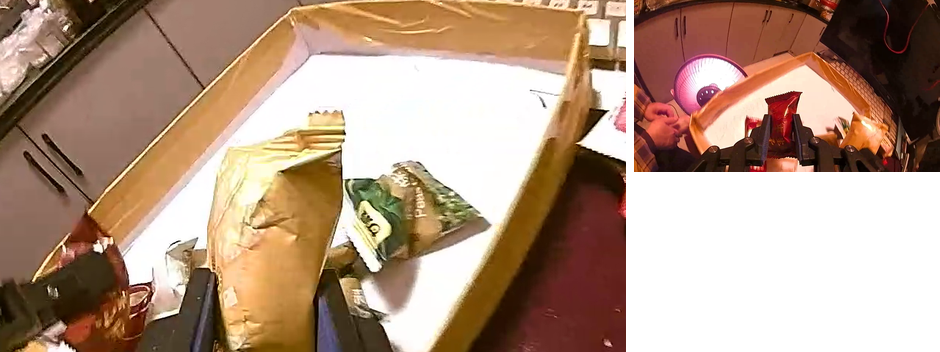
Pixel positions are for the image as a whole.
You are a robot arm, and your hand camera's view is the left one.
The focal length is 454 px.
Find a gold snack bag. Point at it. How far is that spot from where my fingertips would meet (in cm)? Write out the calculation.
Where the fingertips would meet: pixel (263, 288), depth ≈ 12.9 cm
Gold snack bag: pixel (277, 254), depth ≈ 10.8 cm
Forward = object depth - fingertip depth = 10.8 - 12.9 = -2.1 cm
Right of the fingertips ≈ 0.3 cm
Down from the fingertips ≈ -1.5 cm
Distance = √(forward² + right² + down²) = √((-2.1)² + 0.3² + (-1.5)²) = 2.6 cm
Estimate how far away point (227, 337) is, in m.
0.105
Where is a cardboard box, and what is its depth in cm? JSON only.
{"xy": [567, 116], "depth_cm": 15.5}
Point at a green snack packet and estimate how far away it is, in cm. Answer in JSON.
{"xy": [411, 216], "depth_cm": 17.9}
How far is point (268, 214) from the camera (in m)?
0.109
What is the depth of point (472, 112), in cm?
22.8
